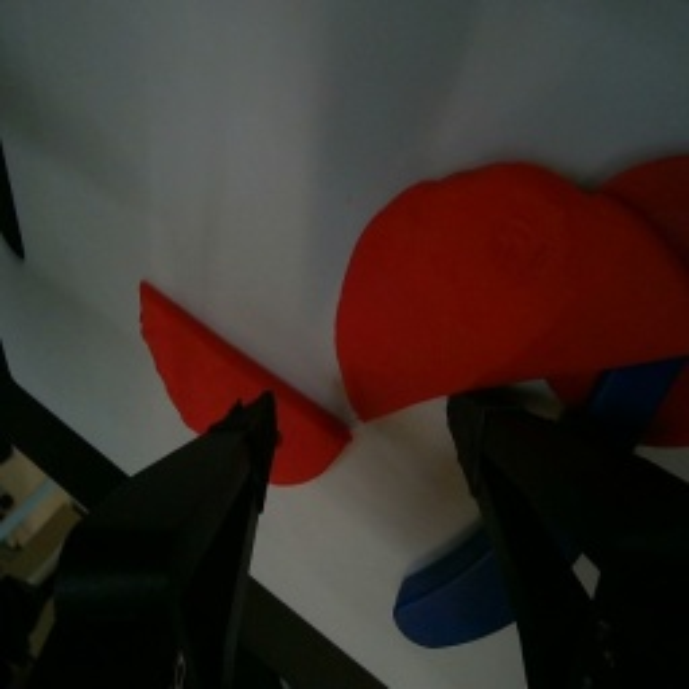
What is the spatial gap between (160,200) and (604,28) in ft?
0.47

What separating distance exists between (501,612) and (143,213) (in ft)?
0.59

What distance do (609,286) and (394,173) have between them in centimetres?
5.6

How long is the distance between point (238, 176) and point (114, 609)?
101mm

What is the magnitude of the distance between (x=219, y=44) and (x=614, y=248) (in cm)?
11.2

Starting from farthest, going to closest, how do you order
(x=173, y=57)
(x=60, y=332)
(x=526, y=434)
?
(x=60, y=332)
(x=173, y=57)
(x=526, y=434)

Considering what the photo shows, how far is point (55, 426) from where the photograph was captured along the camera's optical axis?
31.3 centimetres

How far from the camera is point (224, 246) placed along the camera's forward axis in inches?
6.06

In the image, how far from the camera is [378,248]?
120 mm

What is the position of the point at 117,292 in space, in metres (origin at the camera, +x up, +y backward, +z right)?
(0.019, -0.199, -0.108)

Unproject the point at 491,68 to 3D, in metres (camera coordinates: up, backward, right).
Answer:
(0.046, -0.093, 0.033)

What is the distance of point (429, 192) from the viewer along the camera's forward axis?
0.11m

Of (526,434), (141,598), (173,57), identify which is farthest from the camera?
(173,57)

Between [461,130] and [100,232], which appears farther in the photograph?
[100,232]

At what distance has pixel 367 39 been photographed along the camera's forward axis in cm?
10.3

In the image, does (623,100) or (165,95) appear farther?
(165,95)

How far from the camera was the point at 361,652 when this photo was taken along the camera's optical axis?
0.24 m

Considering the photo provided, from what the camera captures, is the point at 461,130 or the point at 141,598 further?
the point at 461,130

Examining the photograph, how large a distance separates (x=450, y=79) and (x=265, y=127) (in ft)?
0.18

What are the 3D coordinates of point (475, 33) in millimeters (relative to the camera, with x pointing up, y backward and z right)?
(51, -92, 29)

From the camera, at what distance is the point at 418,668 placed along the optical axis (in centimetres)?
21.5

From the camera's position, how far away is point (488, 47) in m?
0.09

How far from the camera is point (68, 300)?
0.22 metres
